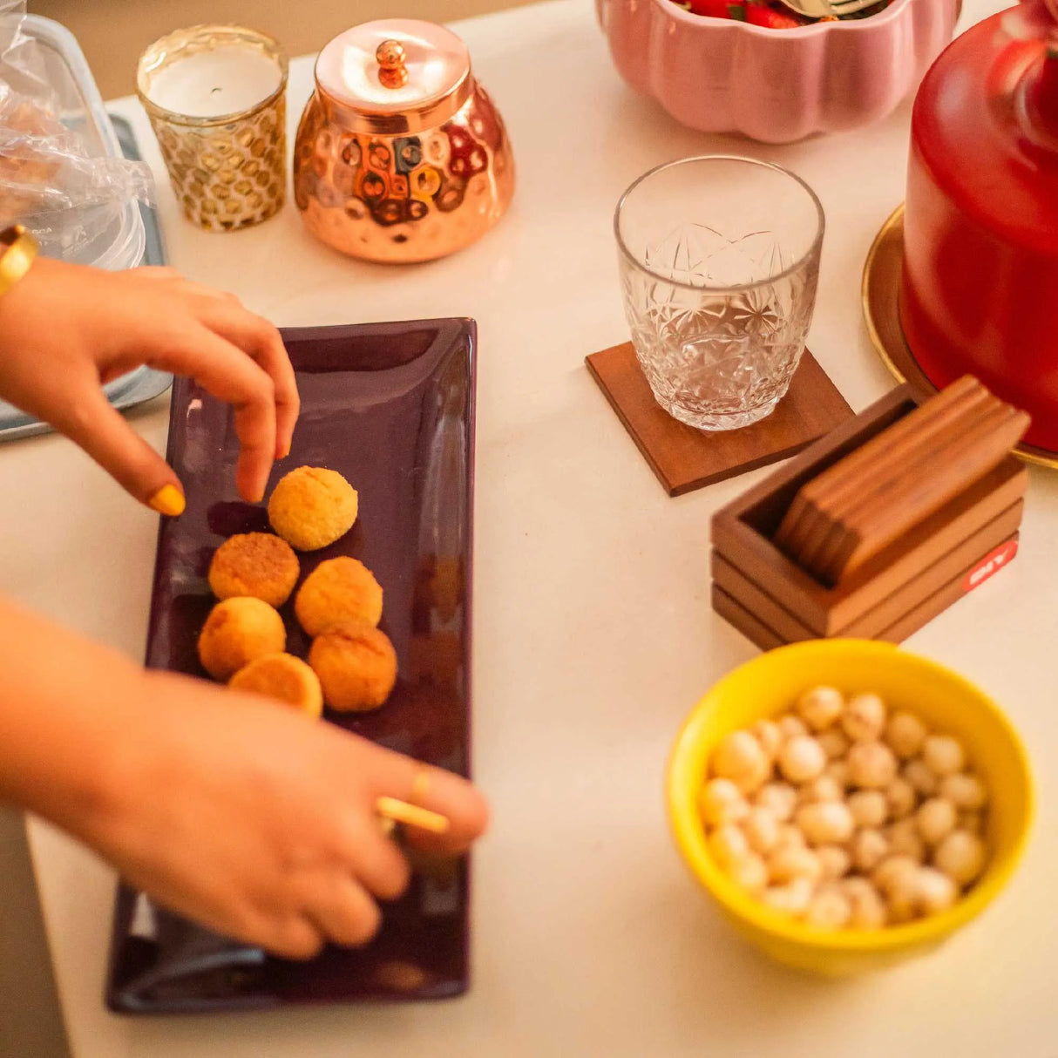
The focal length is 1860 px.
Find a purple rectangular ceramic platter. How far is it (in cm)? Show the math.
Position in the image: (424, 616)
Edge pixels: (287, 1002), (382, 325)
Size in the image = √((382 − 287)² + (1002 − 325)²) = 684 px
Physical size ≈ 28.7 cm
Distance from the camera = focal length × physical size ÷ size in the image = 1860 × 28.7 ÷ 684 = 78.0 cm
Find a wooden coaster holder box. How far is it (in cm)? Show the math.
Position in the image: (883, 577)
Edge pixels: (715, 583), (1019, 513)
Size in the image = √((1019 − 715)² + (583 − 513)²) = 312 px
Physical size ≈ 12.2 cm
Distance from the camera = focal length × physical size ÷ size in the image = 1860 × 12.2 ÷ 312 = 72.7 cm
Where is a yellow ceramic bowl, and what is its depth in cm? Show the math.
Position in the image: (903, 693)
Edge pixels: (671, 801), (1029, 776)
Size in the image = √((1029 − 671)² + (801 − 776)²) = 359 px
Physical size ≈ 12.8 cm
Distance from the camera = focal length × physical size ÷ size in the image = 1860 × 12.8 ÷ 359 = 66.3 cm
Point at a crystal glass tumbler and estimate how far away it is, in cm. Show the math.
Position in the image: (720, 285)
Edge pixels: (717, 156), (720, 429)
Size in the image = √((720 − 717)² + (429 − 156)²) = 273 px
Physical size ≈ 12.2 cm
Distance from the camera = focal length × physical size ÷ size in the image = 1860 × 12.2 ÷ 273 = 83.1 cm
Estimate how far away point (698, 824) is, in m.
0.653
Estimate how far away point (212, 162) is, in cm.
92.8
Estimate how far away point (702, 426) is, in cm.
83.3
